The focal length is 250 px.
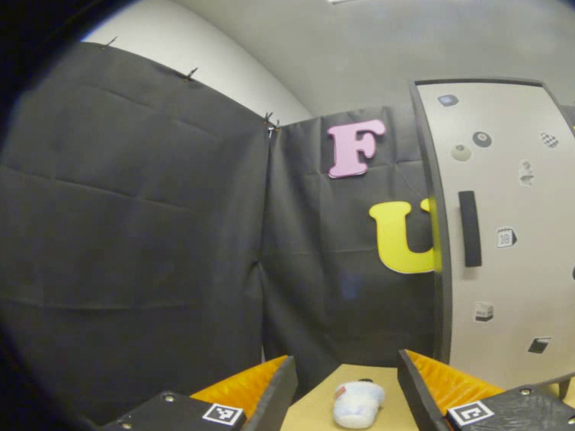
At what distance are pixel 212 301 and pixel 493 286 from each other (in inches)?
39.25

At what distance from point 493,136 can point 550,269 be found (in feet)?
1.120

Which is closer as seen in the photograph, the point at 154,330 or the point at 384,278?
the point at 154,330

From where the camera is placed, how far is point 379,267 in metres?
0.947

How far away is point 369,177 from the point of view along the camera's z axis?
3.586 ft

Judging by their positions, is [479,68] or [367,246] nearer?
[367,246]

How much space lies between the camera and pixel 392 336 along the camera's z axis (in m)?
0.847

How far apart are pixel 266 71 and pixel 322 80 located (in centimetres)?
65.0

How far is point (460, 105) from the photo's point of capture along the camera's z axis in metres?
0.416

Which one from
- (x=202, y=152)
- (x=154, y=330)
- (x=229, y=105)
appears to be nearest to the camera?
(x=154, y=330)

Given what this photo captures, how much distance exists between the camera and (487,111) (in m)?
0.371

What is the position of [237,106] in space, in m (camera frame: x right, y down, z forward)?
(-0.330, -0.729, 1.314)

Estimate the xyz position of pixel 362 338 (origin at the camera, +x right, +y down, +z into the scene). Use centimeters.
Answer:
(30.8, 62.0, 91.3)

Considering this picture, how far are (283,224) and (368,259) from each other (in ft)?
1.542

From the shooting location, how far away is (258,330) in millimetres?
1091

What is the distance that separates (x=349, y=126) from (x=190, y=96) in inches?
34.24

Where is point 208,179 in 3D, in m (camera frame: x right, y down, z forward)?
(-0.375, -0.192, 1.090)

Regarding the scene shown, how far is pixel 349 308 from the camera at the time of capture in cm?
97.1

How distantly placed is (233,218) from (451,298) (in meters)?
1.001

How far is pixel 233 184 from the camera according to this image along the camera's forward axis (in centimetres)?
120.7

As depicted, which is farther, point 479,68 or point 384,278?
point 479,68

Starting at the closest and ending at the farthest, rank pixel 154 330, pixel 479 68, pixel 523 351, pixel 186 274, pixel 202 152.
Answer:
pixel 523 351 < pixel 154 330 < pixel 186 274 < pixel 202 152 < pixel 479 68

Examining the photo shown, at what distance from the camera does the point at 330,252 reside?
1077 mm
